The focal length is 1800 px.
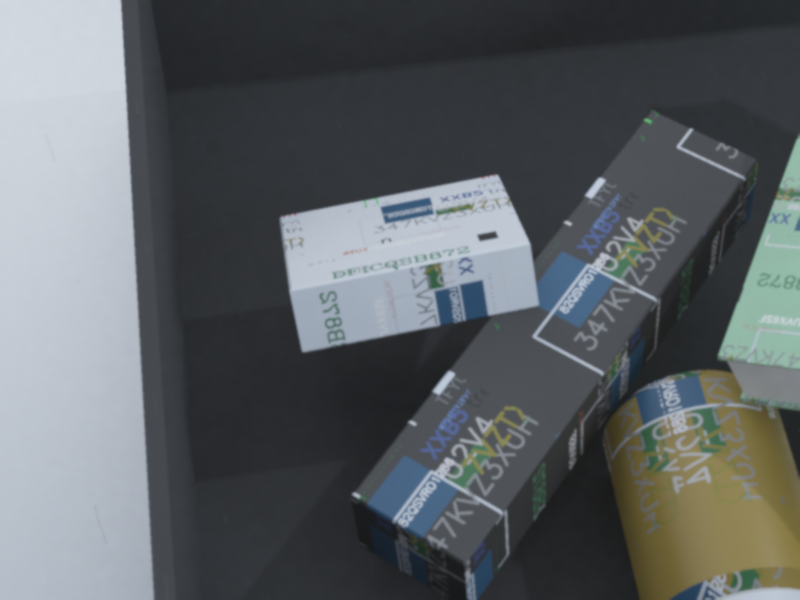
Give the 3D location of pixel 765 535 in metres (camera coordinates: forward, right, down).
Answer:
(0.578, 0.118, 0.076)

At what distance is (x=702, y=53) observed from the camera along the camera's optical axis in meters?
0.795

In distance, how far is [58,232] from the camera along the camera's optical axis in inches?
29.24

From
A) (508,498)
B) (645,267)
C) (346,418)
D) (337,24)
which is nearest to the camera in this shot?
(508,498)

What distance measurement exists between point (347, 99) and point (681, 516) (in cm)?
27.5

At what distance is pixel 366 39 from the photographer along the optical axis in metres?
0.779

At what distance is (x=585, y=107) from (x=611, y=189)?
5.00 inches

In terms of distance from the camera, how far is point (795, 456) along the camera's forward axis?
0.668m

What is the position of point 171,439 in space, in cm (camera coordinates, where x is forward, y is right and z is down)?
(56.5, -7.2, 4.4)

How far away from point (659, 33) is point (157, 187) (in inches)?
10.54

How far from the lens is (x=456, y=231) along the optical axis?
638 mm

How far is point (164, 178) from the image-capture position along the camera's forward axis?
2.279ft

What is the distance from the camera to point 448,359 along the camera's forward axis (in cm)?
69.7

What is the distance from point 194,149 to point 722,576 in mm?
311

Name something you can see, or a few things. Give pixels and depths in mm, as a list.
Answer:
- box [406, 263]: 620 mm

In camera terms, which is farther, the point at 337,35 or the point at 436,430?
the point at 337,35

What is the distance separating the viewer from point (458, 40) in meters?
0.787
